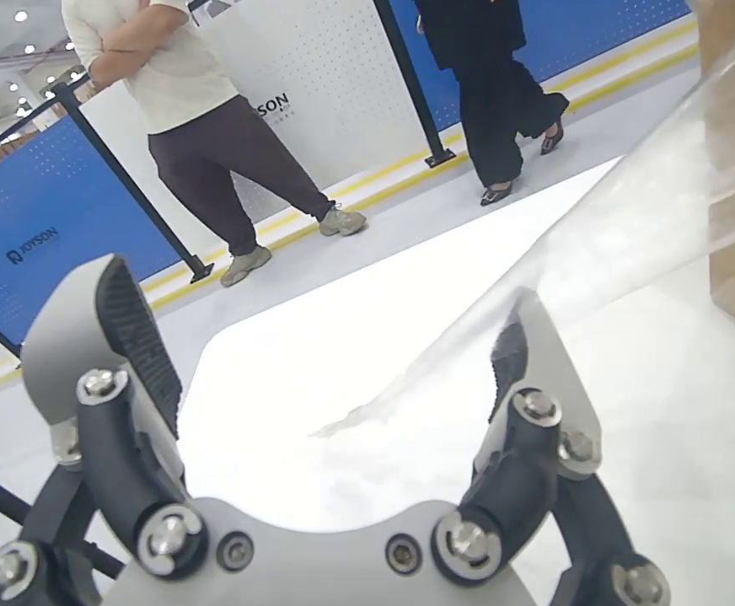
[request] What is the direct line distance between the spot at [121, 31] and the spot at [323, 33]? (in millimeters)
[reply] 884 mm
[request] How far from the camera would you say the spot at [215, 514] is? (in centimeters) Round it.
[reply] 6 cm
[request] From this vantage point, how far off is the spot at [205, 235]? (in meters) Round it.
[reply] 2.22 m
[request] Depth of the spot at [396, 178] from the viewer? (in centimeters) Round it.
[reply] 209 cm
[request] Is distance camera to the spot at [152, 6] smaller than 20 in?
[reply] No
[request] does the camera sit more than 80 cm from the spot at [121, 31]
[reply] Yes
